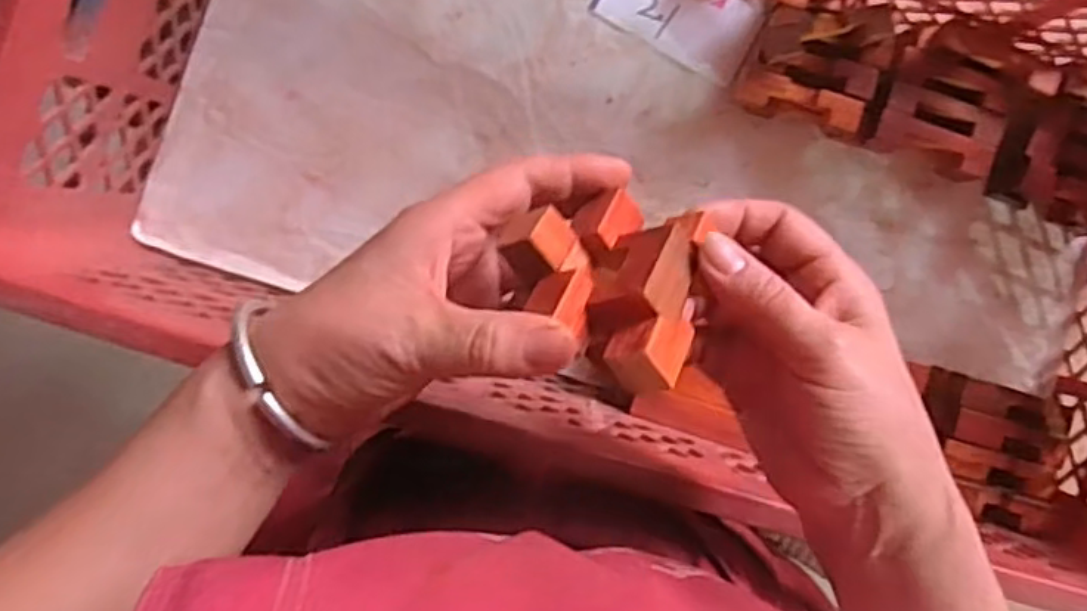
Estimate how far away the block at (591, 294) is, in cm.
35.8
